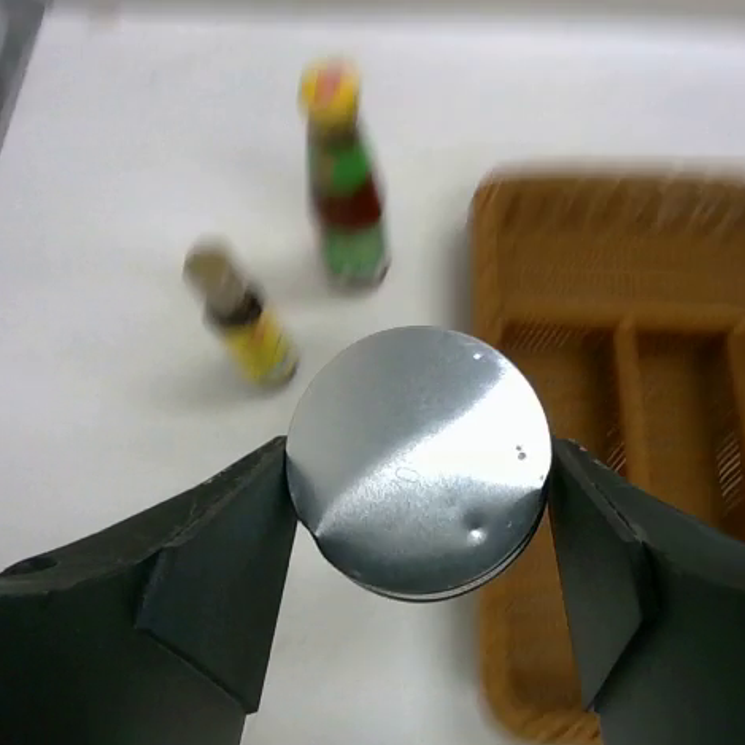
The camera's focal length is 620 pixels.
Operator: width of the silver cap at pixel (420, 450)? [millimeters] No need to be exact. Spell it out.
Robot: Fifty-five millimetres.
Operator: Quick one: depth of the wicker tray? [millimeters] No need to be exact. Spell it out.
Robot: Four hundred fifty-seven millimetres.
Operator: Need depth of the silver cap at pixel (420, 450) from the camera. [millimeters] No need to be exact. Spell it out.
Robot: One hundred twenty-nine millimetres.
